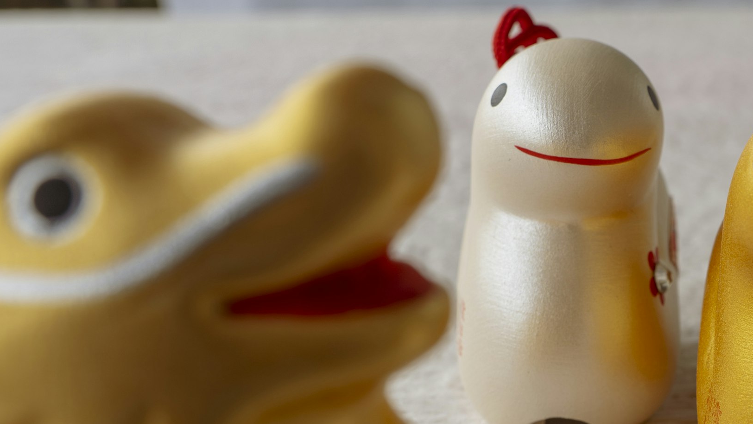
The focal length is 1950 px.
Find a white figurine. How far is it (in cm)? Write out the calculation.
Pixel: (567, 240)
Edges: (564, 41), (574, 418)
Span in pixels = √((574 - 564)² + (418 - 41)²) = 377 px
Actual span ≈ 4.5 cm
Depth = focal length · actual span / span in pixels = 1950 · 4.5 / 377 = 23.3 cm
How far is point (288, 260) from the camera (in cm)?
14.4
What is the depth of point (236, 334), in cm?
14.5
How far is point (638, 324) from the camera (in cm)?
23.9
